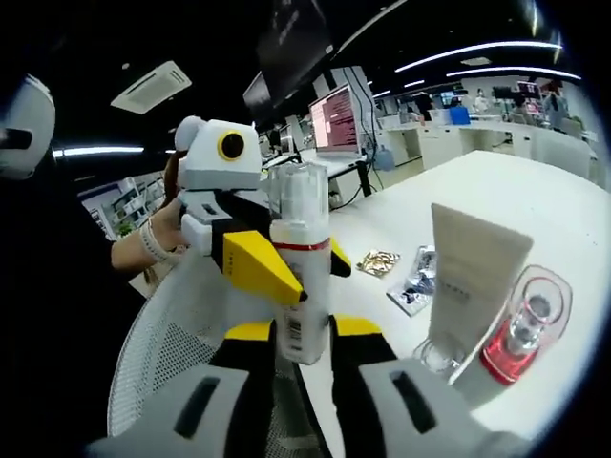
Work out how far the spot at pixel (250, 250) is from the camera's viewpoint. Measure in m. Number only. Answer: 0.092
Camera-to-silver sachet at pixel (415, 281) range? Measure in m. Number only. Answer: 0.264
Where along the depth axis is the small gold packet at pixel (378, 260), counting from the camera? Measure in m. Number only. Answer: 0.343
